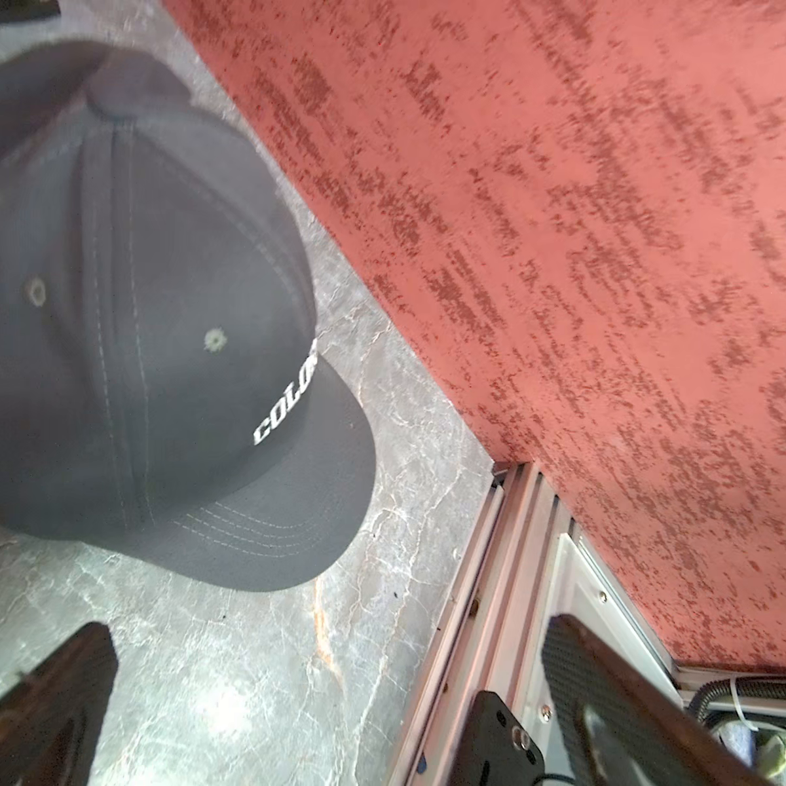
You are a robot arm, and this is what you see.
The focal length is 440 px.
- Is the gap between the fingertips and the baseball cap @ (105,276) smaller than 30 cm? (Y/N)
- Y
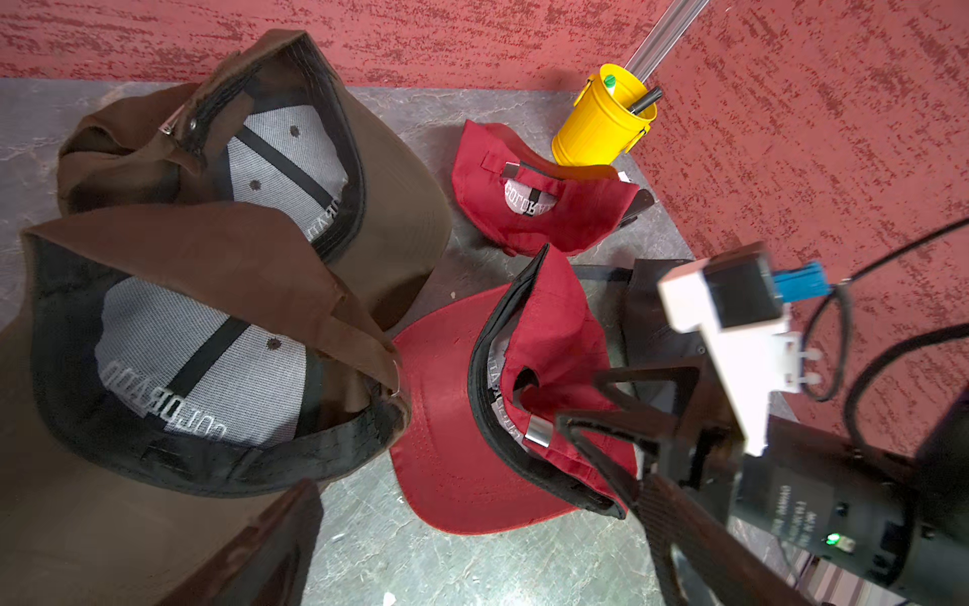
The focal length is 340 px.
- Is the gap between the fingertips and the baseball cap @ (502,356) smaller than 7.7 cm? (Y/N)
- N
